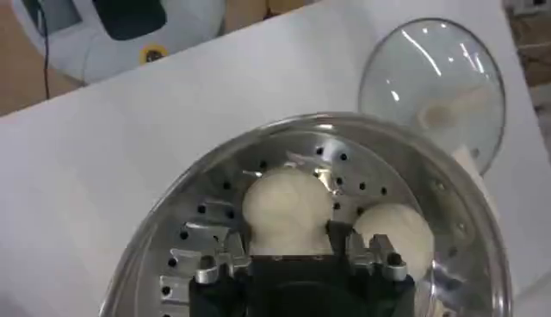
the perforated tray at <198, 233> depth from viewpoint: 230mm
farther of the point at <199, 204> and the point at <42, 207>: the point at <42, 207>
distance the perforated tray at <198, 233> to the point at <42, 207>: 236mm
